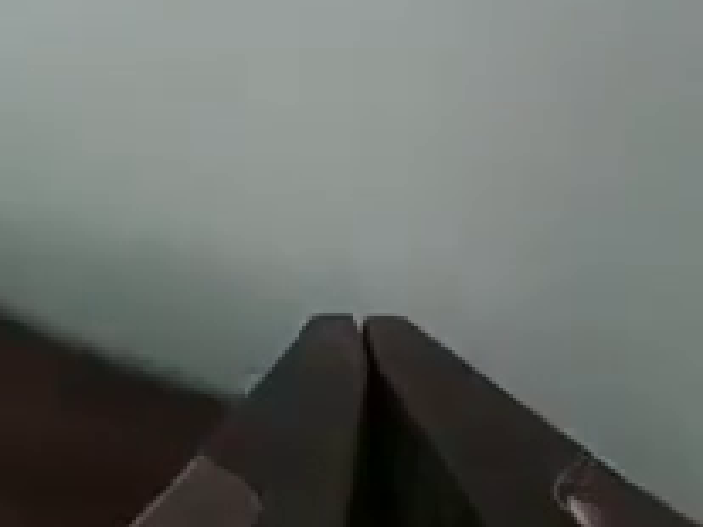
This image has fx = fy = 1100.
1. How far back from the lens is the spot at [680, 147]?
about 16.7 centimetres
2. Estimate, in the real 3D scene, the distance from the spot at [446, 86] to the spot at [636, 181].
about 3.4 centimetres
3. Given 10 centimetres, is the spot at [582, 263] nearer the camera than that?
nope
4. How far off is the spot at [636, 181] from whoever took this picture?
about 17.0 centimetres
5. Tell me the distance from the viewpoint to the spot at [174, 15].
about 20.1 centimetres
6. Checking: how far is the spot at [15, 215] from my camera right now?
about 21.9 centimetres
